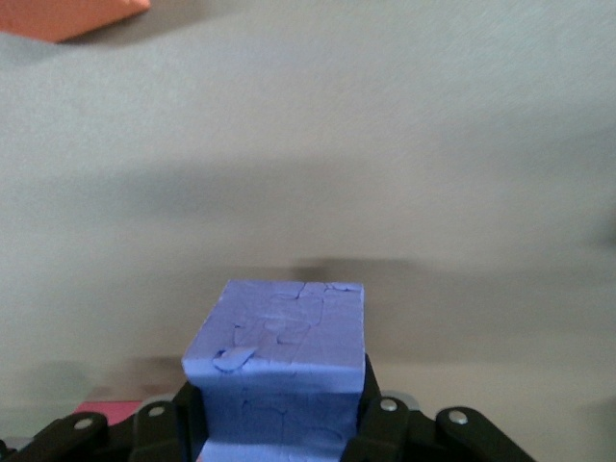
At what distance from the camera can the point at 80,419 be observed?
0.343 ft

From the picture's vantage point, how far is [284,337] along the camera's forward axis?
5.08 inches

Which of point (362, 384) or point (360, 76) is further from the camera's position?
point (360, 76)

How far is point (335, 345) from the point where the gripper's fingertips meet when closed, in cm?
4.8

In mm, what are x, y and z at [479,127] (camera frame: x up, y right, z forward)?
(51, 82, 179)

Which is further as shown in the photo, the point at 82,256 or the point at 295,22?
the point at 82,256

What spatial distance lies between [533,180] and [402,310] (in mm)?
97

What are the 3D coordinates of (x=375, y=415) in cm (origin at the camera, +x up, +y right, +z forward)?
(-5.3, 1.9, 10.8)

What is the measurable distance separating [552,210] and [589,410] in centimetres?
12.9

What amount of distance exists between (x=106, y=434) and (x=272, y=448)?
5.3 centimetres

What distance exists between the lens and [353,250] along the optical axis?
0.21 meters

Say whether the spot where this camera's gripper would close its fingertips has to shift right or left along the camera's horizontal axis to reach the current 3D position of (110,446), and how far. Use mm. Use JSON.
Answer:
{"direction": "left", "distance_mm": 45}

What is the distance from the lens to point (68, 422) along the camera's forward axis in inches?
4.11

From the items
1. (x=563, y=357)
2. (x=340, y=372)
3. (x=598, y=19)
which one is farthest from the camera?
(x=563, y=357)

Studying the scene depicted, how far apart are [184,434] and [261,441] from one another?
0.03 meters

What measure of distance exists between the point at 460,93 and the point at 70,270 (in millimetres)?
248

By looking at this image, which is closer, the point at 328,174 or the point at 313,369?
the point at 313,369

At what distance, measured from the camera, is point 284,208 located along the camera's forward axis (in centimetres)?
20.4

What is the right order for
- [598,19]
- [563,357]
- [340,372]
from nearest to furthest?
[340,372], [598,19], [563,357]

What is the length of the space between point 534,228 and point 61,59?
0.26m

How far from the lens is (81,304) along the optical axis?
242mm

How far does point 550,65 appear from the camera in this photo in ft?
0.55

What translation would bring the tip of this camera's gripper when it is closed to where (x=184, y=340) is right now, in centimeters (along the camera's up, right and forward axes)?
(-1.0, -7.1, 7.7)

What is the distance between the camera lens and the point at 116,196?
0.21m

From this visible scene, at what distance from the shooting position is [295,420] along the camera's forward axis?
12.3 centimetres

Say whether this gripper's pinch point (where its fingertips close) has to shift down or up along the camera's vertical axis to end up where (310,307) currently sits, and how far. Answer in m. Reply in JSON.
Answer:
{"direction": "up", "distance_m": 0.030}

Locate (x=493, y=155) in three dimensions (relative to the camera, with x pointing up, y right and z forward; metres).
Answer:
(0.038, 0.090, 0.183)
